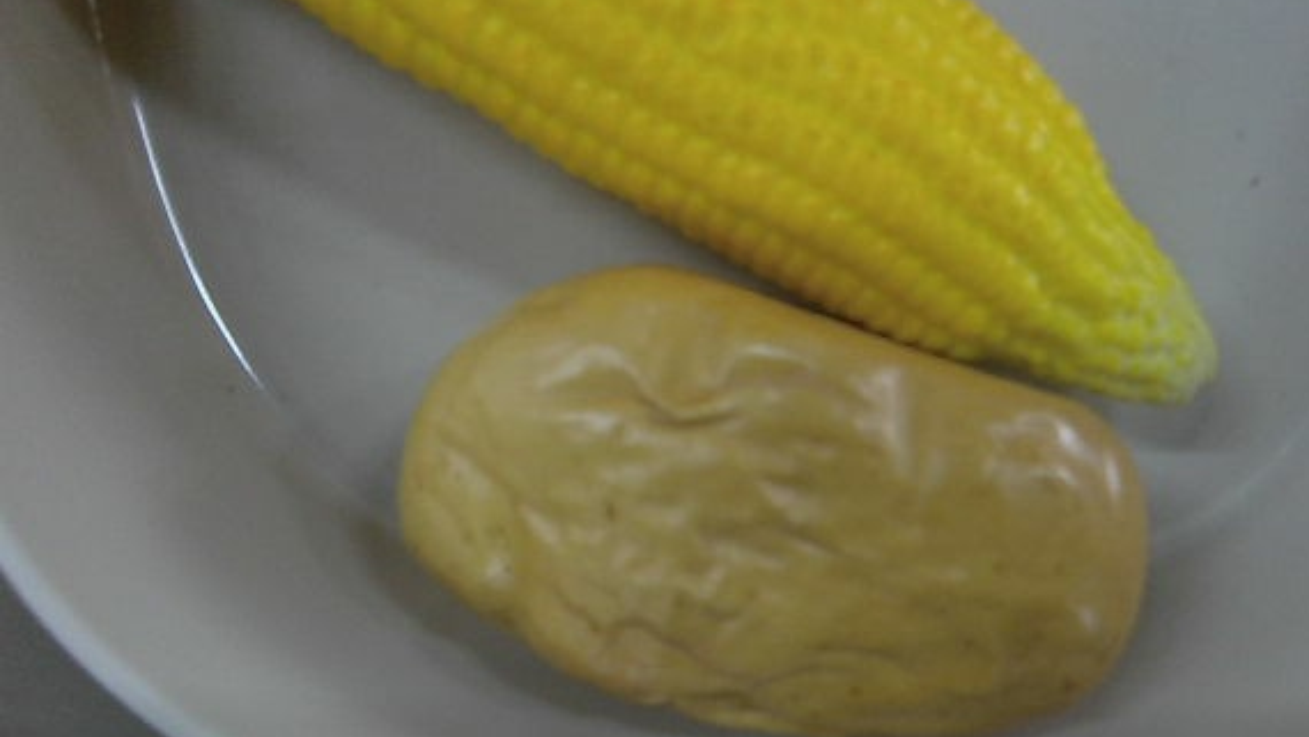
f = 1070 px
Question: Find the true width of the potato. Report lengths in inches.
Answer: 2.1

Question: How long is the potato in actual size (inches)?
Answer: 3.8

